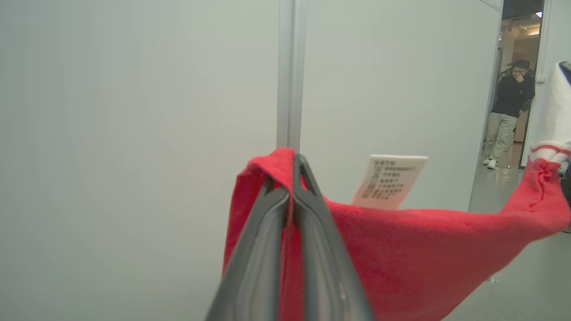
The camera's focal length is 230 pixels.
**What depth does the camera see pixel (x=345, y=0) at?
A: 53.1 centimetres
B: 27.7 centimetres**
A: 53.1 centimetres

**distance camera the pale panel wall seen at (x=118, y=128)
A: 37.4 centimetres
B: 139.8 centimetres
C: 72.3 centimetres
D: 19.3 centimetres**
A: 37.4 centimetres

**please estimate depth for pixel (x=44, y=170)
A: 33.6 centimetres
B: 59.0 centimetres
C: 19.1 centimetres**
A: 33.6 centimetres

